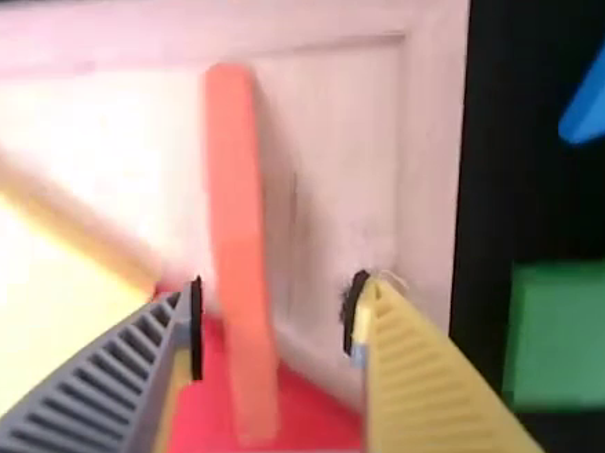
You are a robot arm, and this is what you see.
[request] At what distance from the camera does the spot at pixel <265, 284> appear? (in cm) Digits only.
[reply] 14.2
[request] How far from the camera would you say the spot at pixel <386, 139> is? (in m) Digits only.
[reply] 0.136
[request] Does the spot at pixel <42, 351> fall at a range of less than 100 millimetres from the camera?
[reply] Nope.
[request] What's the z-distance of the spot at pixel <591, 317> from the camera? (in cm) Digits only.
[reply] 15.3
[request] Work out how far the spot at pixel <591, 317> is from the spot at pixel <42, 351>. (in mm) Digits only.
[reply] 132
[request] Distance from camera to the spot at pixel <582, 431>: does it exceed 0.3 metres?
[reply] Nope.
